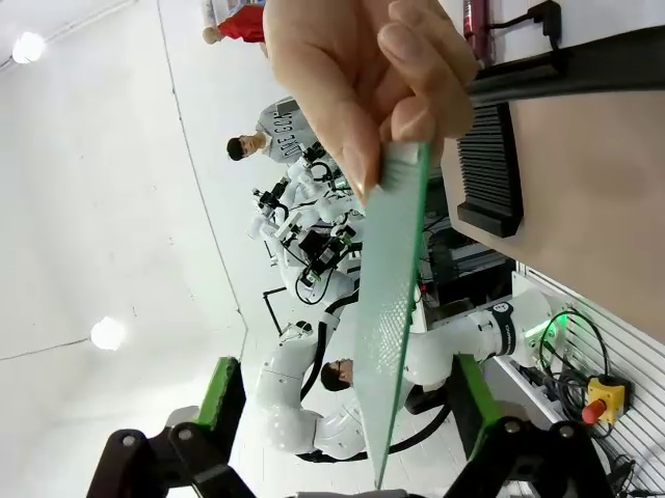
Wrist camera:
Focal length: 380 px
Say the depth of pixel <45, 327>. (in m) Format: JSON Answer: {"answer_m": 4.60}
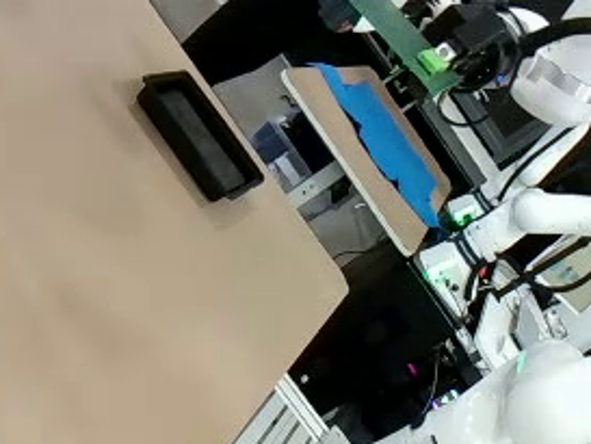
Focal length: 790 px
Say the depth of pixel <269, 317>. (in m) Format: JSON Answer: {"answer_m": 0.92}
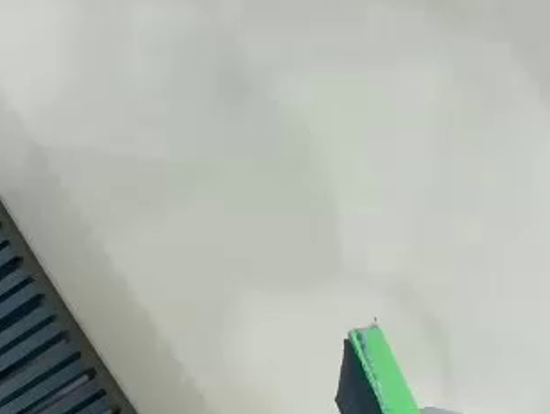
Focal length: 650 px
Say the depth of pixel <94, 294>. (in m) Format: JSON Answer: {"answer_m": 0.24}
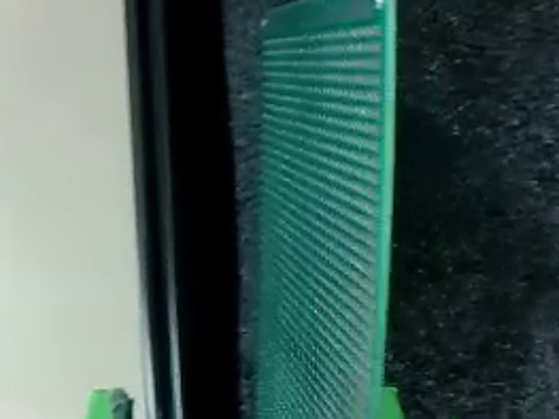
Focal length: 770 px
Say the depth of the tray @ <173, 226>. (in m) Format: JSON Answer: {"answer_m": 0.19}
